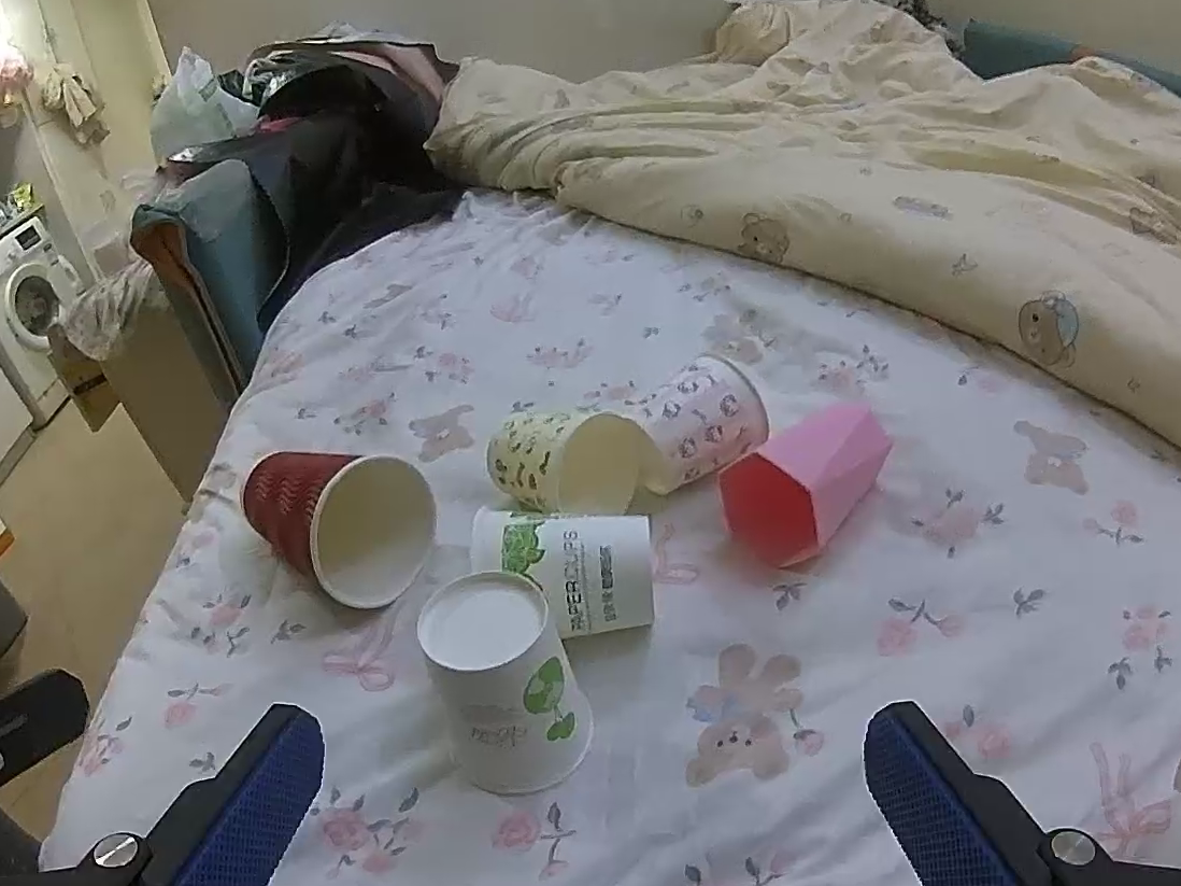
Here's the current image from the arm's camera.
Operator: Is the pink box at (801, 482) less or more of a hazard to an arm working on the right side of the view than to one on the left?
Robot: more
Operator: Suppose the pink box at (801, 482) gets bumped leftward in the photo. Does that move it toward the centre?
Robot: yes
